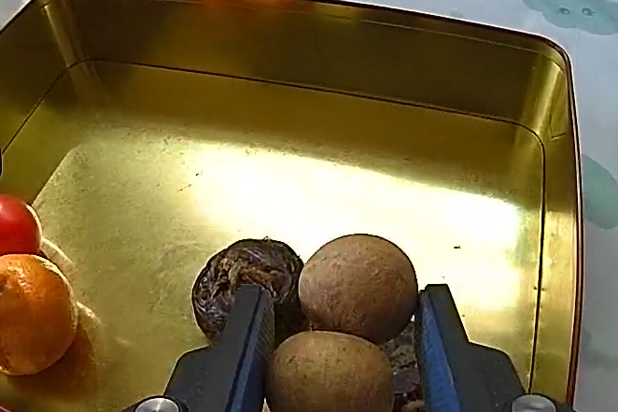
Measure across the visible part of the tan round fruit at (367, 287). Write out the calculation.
Actual size ≈ 2.4 cm
Endpoints: (301, 272), (416, 299)
Size in the image = sqrt((416 - 301)^2 + (299 - 272)^2) = 118 px
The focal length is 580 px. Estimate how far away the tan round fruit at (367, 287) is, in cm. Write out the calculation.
Depth = focal length * actual size / size in the image = 580 * 2.4 / 118 = 11.8 cm
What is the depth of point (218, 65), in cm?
26.2
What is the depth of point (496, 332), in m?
0.182
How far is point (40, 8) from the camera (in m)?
0.241
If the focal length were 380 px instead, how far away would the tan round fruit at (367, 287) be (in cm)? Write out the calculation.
Depth = focal length * actual size / size in the image = 380 * 2.4 / 118 = 7.7 cm
